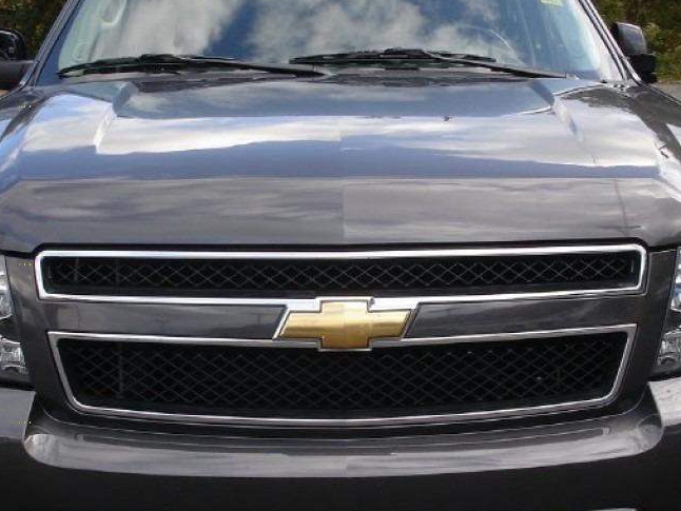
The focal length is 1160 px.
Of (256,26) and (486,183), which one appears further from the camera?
(256,26)

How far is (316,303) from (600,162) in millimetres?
736

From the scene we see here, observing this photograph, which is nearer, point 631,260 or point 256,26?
point 631,260

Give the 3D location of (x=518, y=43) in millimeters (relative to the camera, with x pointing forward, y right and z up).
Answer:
(3743, 568, 677)

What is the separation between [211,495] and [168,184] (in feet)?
2.14

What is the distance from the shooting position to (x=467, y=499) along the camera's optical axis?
2248 millimetres

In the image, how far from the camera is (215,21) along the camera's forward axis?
374 centimetres

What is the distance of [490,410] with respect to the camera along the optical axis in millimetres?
2378

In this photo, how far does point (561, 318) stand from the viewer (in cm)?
235

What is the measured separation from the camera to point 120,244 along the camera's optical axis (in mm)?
2322

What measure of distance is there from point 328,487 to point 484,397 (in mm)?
401

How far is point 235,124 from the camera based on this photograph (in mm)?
2791

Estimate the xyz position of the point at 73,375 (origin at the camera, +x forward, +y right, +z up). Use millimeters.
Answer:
(2396, -552, -248)

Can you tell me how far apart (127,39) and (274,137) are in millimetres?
1300

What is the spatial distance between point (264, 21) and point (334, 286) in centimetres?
163

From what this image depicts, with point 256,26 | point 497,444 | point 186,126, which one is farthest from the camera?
point 256,26

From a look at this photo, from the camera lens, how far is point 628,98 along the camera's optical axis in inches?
128

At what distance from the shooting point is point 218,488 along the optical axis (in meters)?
2.23

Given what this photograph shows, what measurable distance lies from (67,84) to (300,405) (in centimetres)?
156

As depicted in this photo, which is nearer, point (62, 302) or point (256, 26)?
point (62, 302)

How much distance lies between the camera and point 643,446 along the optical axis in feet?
7.65

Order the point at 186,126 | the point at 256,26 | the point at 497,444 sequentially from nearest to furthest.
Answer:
the point at 497,444 < the point at 186,126 < the point at 256,26

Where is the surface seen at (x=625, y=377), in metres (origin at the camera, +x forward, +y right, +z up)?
(2.41, 0.59, -0.25)
